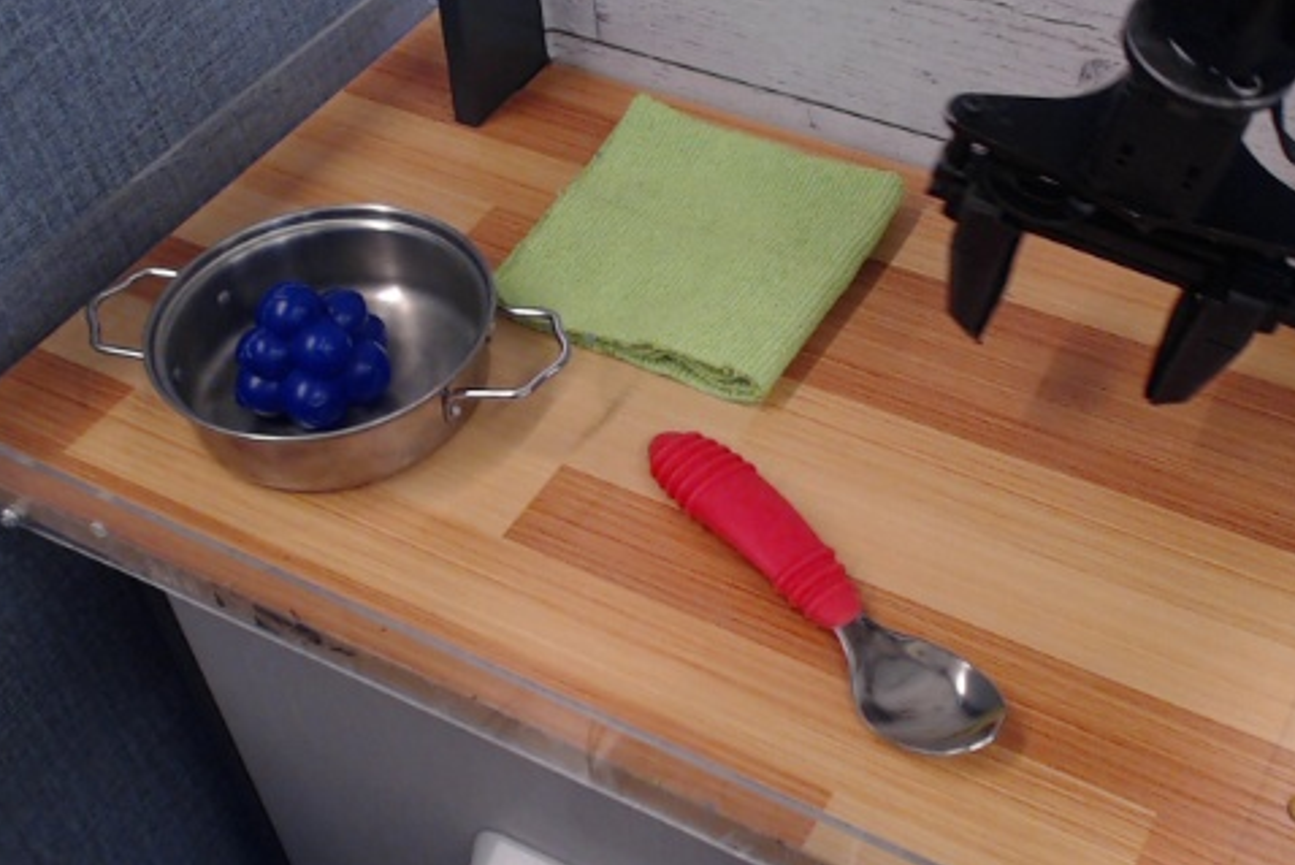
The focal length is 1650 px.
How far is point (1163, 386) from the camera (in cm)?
43.8
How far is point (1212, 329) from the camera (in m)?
0.413
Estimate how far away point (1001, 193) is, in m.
0.410
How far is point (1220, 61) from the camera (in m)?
0.351
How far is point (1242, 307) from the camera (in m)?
0.403
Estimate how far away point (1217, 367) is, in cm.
42.3
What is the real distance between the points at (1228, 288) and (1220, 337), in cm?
1.4
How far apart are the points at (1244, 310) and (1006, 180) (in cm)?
6.7
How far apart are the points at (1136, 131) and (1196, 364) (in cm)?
7.5
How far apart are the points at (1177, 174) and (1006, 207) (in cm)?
4.5
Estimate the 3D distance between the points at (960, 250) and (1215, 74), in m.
0.091
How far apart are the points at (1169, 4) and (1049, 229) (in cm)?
7.8
